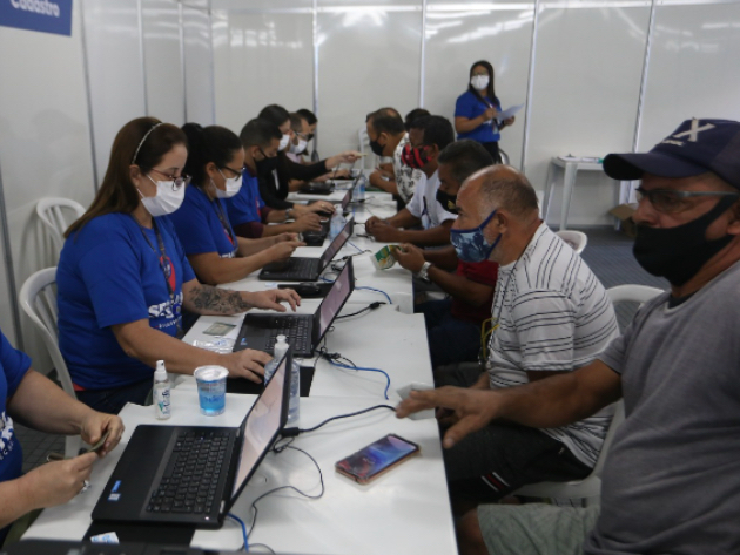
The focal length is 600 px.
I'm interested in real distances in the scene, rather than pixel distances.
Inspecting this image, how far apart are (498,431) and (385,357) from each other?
425 millimetres

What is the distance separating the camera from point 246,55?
7.09m

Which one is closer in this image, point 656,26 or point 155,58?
point 155,58

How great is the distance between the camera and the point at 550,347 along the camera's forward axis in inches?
64.7

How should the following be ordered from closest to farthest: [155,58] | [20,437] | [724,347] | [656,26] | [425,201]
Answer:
[724,347], [20,437], [425,201], [155,58], [656,26]

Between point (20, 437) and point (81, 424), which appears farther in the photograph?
point (20, 437)

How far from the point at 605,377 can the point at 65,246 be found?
1.61 metres

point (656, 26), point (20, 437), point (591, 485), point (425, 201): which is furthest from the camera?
point (656, 26)

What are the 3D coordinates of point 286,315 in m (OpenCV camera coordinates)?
(-0.31, 0.14, 2.22)

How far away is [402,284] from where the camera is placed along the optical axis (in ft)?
8.87

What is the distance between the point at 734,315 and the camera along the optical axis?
3.56ft

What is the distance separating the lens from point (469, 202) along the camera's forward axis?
1.93 m

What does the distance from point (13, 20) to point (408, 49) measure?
184 inches

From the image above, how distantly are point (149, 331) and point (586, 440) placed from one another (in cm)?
131

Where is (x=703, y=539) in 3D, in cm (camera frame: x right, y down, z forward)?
(62, 49, 112)

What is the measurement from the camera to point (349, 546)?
1126mm

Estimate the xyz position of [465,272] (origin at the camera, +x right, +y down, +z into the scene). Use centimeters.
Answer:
(41, -2, 259)

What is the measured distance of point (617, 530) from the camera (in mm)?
1227

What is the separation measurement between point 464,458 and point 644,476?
60cm

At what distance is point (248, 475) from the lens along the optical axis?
3.85ft

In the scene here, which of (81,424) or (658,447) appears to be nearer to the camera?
(658,447)

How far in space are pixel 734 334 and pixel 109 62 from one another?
4347 mm

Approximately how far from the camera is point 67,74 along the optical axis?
3.58 meters
